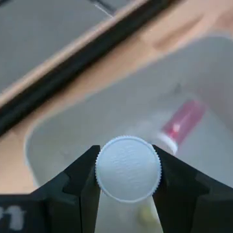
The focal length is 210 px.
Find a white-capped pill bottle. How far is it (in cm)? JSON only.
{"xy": [128, 169], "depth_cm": 8.1}
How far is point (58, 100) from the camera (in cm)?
24.6
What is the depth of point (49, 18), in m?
1.519
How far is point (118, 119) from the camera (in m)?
0.214
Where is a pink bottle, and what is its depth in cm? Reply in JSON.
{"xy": [180, 123], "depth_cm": 22.9}
